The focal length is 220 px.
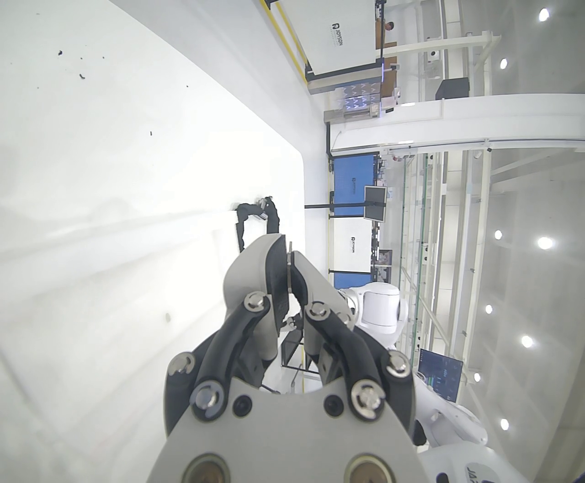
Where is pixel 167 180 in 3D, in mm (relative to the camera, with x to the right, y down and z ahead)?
(-148, -86, 261)

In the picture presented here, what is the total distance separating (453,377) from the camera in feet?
11.314

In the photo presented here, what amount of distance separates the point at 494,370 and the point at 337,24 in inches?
284.38

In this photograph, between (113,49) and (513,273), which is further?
(513,273)

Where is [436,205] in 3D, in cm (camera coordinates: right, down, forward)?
(393.0, -123.8, 570.8)

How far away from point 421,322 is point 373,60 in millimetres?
6073

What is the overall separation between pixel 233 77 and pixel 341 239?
360.0 cm

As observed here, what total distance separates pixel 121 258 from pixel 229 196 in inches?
8.34

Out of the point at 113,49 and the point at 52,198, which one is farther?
the point at 113,49

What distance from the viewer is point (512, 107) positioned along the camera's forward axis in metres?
3.183

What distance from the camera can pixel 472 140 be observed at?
3.541 metres

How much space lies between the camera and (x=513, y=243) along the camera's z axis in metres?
4.468

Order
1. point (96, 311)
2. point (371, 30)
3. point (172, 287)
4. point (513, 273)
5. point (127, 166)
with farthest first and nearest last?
point (513, 273)
point (371, 30)
point (172, 287)
point (127, 166)
point (96, 311)

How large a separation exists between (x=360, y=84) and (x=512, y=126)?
2612 millimetres

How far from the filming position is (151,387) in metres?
0.242

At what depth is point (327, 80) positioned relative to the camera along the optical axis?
313.6 cm

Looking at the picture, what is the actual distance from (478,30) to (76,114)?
7515 millimetres

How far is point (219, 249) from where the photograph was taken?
355 millimetres

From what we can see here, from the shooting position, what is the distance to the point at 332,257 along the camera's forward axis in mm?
4783

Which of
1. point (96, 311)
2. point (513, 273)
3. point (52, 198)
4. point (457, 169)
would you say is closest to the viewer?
point (52, 198)

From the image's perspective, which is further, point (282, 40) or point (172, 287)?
point (282, 40)

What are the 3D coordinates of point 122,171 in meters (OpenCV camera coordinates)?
(-0.166, -0.080, 0.210)

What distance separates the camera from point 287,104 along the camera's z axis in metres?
2.550
